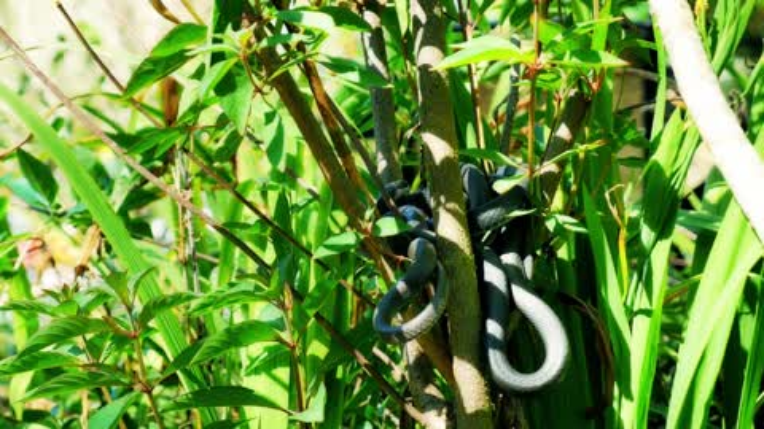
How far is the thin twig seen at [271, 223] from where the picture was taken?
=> 172.6 centimetres
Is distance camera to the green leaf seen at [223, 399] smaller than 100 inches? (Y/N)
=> Y
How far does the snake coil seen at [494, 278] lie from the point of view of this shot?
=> 168.0 centimetres
